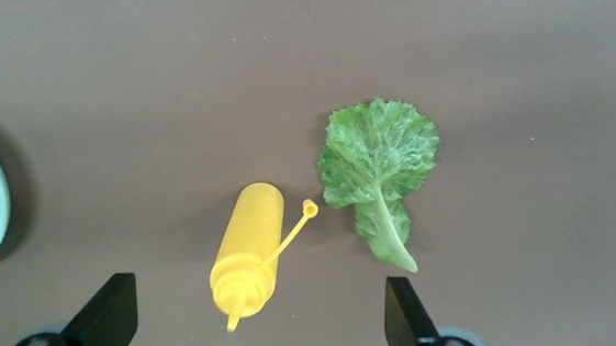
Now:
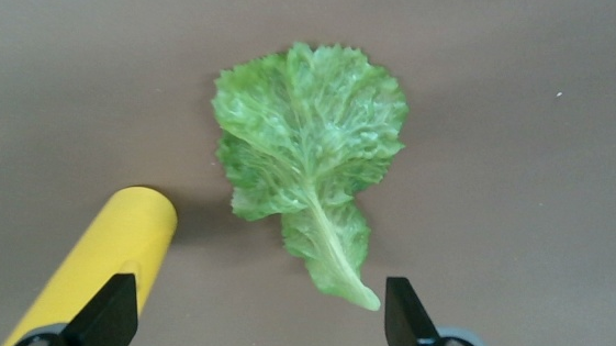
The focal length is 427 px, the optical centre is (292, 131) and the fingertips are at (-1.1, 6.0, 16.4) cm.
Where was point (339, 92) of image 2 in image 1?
[399, 129]
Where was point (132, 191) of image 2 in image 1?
[259, 186]
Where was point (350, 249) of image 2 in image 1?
[399, 231]
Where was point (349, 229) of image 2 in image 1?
[398, 218]
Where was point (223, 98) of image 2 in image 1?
[332, 127]
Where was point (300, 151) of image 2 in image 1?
[373, 163]
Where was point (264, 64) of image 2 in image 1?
[354, 109]
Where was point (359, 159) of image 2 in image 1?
[408, 171]
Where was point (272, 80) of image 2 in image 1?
[358, 119]
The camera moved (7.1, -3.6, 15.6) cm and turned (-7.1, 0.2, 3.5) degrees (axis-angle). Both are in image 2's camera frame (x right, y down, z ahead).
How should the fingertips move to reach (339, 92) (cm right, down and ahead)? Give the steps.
Match in image 1: (399, 129)
Lens distortion: small
Corrected for the turn = (399, 129) rotated by (7.1, -0.2, -3.5) degrees = (396, 69)
Parallax in x = 396 - 339 = 57 px
Pixels from centre = 396 - 292 = 104 px
Depth = (focal length * move right - pixels from centre * move ahead) / parallax = (427 * 7.1 - 104 * 15.6) / 57 = (3031.7 - 1622.4) / 57 = 1409.3 / 57 = 24.7 cm
Right of the camera = (x - centre x) * depth / focal length = (339 - 292) * 24.7 / 427 = 2.7 cm
Down from the camera = (y - centre y) * depth / focal length = (92 - 131) * 24.7 / 427 = -2.3 cm
From the fingertips = (right, down, depth) - fingertips = (2.7, -2.3, 24.7) - (-1.1, 6.0, 16.4) = (3.8, -8.3, 8.3) cm
Would the fingertips close on that exact spot? no
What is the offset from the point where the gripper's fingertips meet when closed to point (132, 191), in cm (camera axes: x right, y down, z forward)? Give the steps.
Match in image 1: (259, 186)
Lens distortion: small
Corrected for the turn = (259, 186) rotated by (7.1, -0.2, -3.5) degrees = (260, 135)
Parallax in x = 260 - 132 = 128 px
Pixels from centre = 260 - 292 = -32 px
Depth = (focal length * move right - pixels from centre * move ahead) / parallax = (427 * 7.1 - (-32) * 15.6) / 128 = (3031.7 - (-499.2)) / 128 = 3530.9 / 128 = 27.6 cm
Right of the camera = (x - centre x) * depth / focal length = (132 - 292) * 27.6 / 427 = -10.3 cm
Down from the camera = (y - centre y) * depth / focal length = (191 - 131) * 27.6 / 427 = 3.9 cm
From the fingertips = (right, down, depth) - fingertips = (-10.3, 3.9, 27.6) - (-1.1, 6.0, 16.4) = (-9.2, -2.1, 11.2) cm
Would the fingertips close on that exact spot? no
